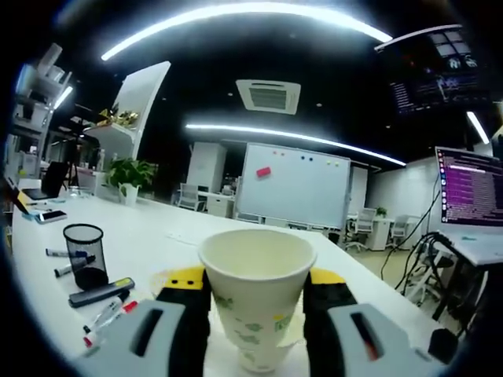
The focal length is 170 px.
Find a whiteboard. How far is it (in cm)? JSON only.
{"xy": [304, 190], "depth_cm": 129.3}
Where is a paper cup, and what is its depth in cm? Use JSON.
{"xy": [257, 269], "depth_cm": 12.1}
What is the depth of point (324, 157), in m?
1.288
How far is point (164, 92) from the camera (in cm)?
256.6
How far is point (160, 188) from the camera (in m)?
4.782
